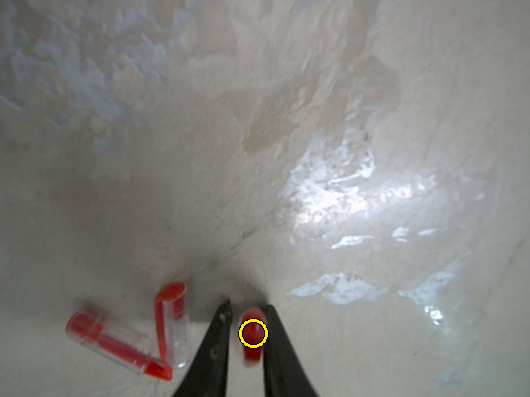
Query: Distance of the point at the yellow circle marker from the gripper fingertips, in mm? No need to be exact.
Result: 19 mm
